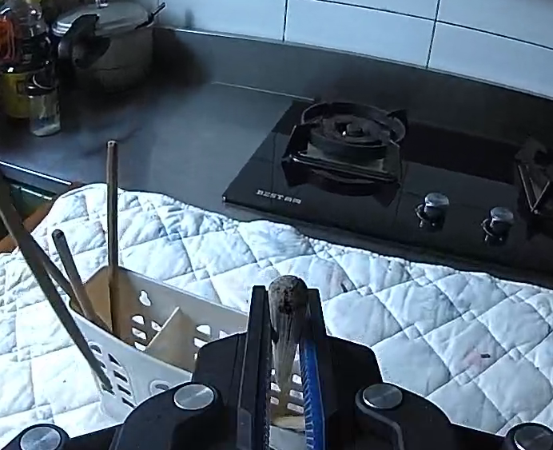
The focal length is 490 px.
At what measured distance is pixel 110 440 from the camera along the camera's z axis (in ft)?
0.24

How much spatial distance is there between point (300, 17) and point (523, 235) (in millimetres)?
651

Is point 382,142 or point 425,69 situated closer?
point 382,142

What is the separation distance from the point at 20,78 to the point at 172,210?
1.516 feet

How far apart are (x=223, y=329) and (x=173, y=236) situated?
287mm

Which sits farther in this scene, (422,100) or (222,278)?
(422,100)

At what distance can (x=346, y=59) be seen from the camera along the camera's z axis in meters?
1.00

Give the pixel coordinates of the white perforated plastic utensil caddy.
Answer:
[153, 340]

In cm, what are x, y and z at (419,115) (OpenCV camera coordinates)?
(31.0, -23.4, 101.8)

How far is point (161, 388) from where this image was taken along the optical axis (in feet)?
1.05

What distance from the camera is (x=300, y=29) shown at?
1023 millimetres

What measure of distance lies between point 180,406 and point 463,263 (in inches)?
25.14

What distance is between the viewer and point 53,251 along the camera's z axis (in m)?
0.57

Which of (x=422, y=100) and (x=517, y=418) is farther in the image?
(x=422, y=100)

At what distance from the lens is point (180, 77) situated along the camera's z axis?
113.4 cm

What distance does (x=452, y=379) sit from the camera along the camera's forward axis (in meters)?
0.47

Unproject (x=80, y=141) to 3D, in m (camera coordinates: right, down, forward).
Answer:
(-0.364, -0.149, 0.853)

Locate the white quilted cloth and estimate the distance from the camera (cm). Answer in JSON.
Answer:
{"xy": [440, 316], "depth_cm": 53.4}

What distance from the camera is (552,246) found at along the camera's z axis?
0.69 m
